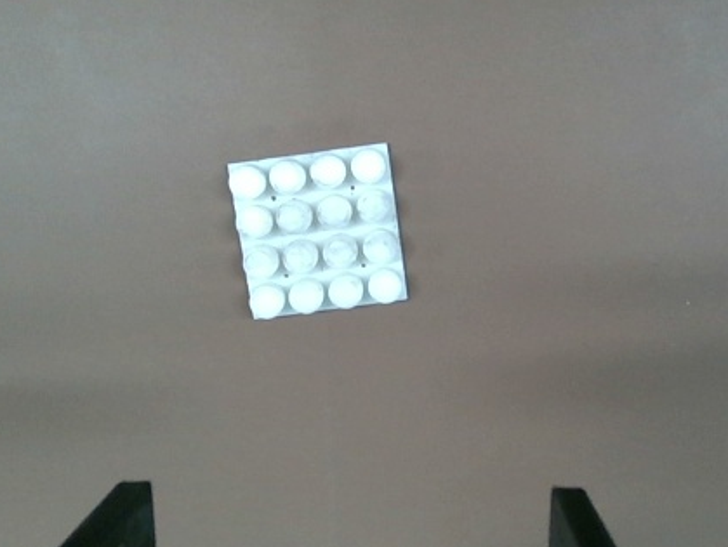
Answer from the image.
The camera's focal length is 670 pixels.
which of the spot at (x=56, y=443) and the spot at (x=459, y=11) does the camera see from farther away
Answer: The spot at (x=56, y=443)
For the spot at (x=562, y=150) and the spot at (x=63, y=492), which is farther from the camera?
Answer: The spot at (x=63, y=492)
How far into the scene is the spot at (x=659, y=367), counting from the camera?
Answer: 55.3 cm
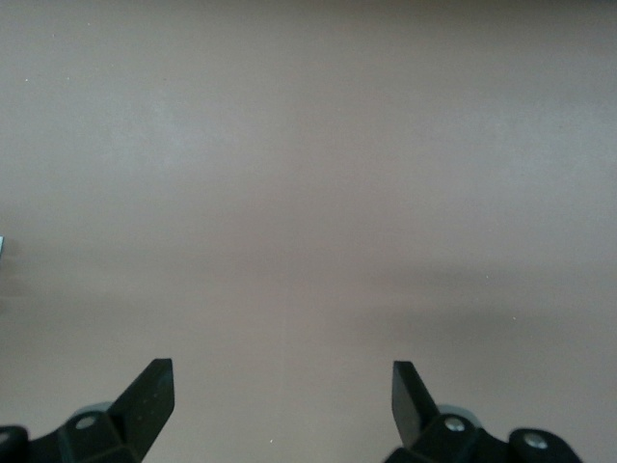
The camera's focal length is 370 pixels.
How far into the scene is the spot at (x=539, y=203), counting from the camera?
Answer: 54.7 cm
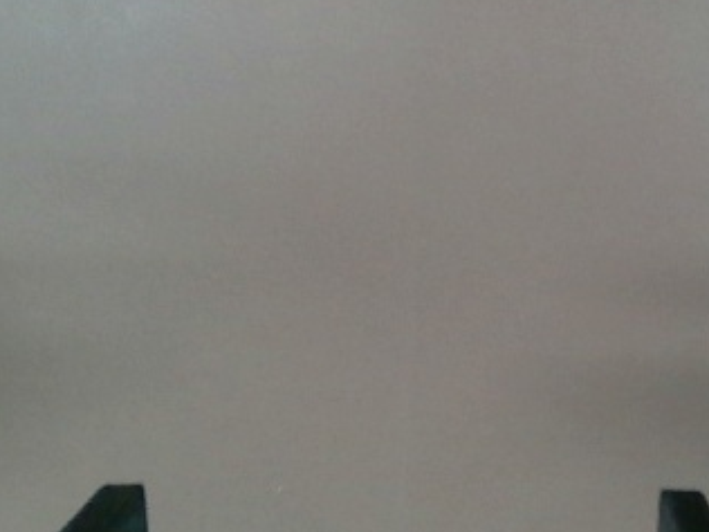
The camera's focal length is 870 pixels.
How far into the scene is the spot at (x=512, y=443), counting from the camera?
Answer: 57.8 cm
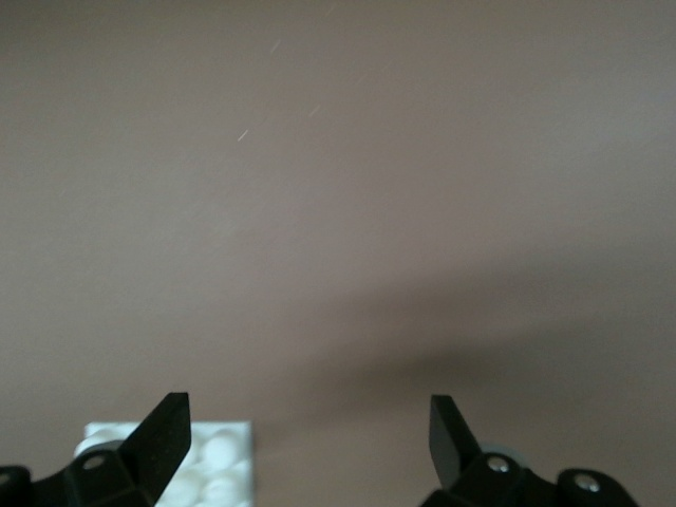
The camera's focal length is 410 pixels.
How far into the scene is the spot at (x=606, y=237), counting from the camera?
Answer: 31.4 cm
